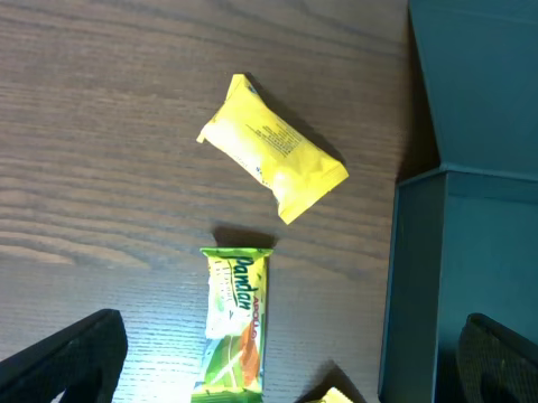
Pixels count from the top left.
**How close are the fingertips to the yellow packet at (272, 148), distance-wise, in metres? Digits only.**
0.193

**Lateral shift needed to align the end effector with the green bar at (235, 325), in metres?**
left: 0.040

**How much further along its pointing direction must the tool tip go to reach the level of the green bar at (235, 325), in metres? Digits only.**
0.135

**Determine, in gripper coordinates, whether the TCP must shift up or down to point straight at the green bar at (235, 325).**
down

